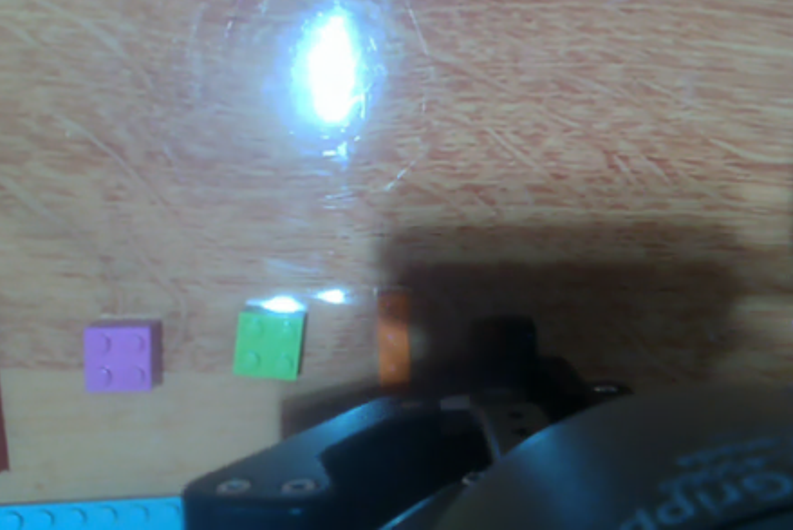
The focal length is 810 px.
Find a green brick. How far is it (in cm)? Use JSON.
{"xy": [268, 342], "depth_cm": 20.7}
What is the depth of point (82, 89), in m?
0.209
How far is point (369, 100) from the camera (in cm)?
21.2
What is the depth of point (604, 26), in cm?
21.3
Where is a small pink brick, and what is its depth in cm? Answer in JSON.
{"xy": [123, 340], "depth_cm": 20.3}
